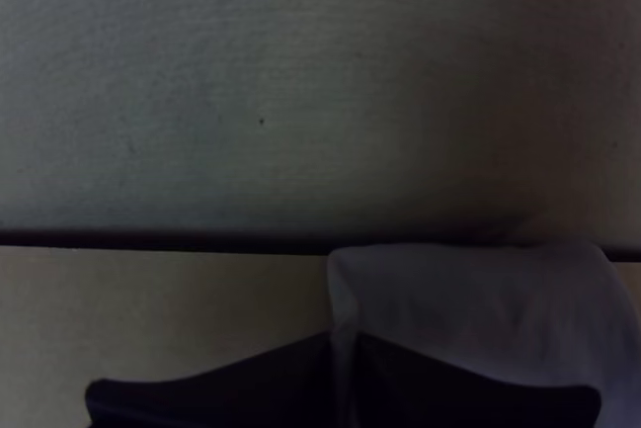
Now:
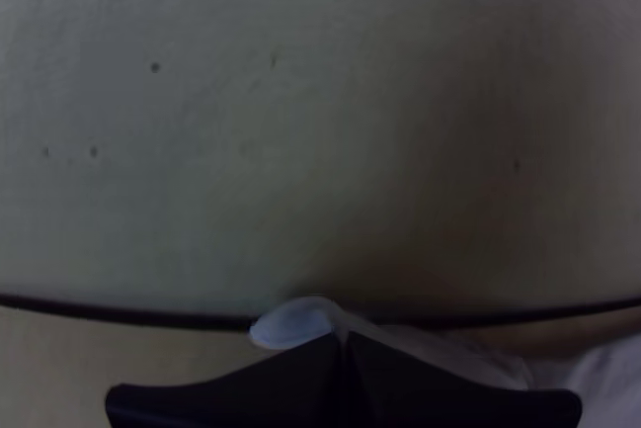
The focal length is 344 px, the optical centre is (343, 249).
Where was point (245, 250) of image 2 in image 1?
[194, 71]
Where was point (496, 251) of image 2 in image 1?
[623, 123]
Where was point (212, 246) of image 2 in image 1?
[138, 71]
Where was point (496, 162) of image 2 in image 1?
out of view
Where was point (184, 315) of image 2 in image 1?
[129, 231]
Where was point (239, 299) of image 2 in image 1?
[203, 194]
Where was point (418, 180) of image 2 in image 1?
out of view
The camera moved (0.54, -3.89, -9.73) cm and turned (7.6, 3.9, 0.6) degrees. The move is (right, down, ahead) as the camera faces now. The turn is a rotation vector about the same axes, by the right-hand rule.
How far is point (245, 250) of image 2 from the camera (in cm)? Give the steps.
In image 1: (194, 71)
Lens distortion: too large to triangulate
Depth by eye ≈ 17.9 cm
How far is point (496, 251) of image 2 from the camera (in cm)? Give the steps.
In image 1: (623, 123)
Lens distortion: too large to triangulate
Depth by eye ≈ 20.4 cm
